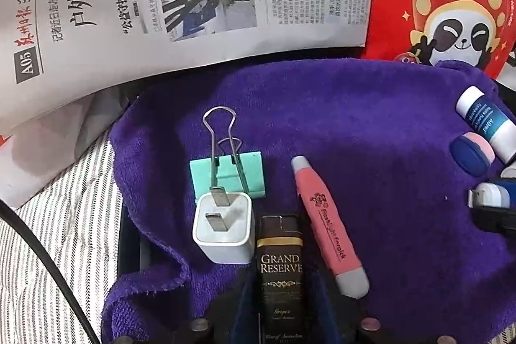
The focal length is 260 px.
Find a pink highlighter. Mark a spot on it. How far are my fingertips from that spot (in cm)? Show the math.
Where the fingertips would meet: at (283, 277), depth: about 13.1 cm
Pink highlighter: at (333, 242), depth: about 12.4 cm
Forward = object depth - fingertip depth = 12.4 - 13.1 = -0.7 cm
Right of the fingertips: about 2.5 cm
Down from the fingertips: about -1.9 cm
Distance = sqrt(forward^2 + right^2 + down^2) = sqrt((-0.7)^2 + 2.5^2 + (-1.9)^2) = 3.2 cm
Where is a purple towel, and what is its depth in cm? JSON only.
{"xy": [375, 127], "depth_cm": 18.1}
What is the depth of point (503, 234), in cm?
12.0
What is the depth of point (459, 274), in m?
0.126
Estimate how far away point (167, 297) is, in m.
0.106
